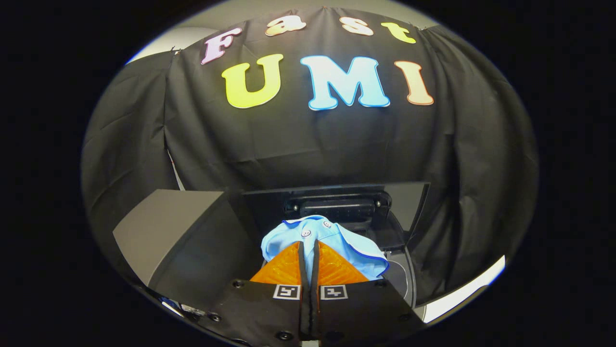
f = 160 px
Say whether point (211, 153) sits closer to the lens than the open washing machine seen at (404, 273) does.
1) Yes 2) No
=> 2
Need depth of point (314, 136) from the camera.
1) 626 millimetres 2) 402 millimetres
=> 1
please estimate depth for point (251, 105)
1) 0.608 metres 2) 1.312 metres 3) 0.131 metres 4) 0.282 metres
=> 1
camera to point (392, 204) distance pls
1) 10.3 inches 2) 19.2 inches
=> 1
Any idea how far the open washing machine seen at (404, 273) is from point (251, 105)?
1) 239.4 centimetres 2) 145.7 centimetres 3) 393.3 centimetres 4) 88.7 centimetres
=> 4
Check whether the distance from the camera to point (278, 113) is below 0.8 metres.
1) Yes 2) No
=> 1
